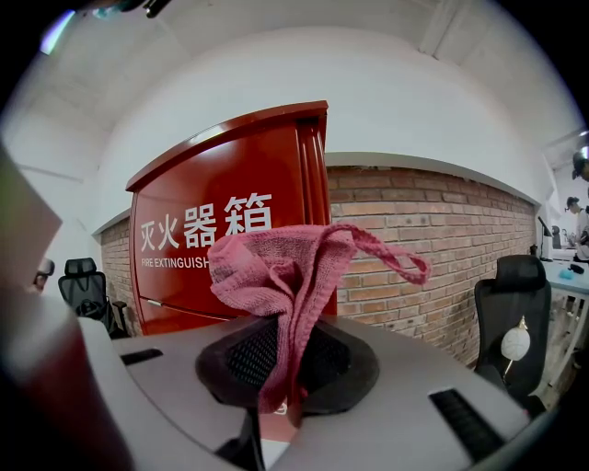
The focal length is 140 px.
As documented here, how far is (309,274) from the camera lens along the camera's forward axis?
0.312ft

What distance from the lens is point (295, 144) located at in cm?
11.3

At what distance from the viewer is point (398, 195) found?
504mm

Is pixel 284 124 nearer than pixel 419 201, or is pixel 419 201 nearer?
pixel 284 124

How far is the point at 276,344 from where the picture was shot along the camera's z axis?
89 millimetres

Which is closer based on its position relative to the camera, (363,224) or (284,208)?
(284,208)

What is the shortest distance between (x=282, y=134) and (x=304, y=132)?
0.072 feet

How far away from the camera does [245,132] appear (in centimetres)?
12.1

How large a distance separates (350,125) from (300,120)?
0.464 m

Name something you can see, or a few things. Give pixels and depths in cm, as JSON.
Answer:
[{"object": "box", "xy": [222, 231], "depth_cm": 12.3}, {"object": "cloth", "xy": [276, 267], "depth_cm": 10.1}]

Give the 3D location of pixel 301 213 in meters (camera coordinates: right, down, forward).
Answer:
(0.007, -0.021, 0.112)

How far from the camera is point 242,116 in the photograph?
0.115 metres

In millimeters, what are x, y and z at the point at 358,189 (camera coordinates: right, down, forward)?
(271, -208, 528)

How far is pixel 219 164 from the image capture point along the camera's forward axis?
12.6cm

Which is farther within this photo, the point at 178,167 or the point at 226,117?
the point at 226,117

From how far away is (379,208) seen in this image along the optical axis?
0.515 meters

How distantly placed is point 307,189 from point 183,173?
15.3cm

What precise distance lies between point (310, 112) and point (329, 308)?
0.602 feet
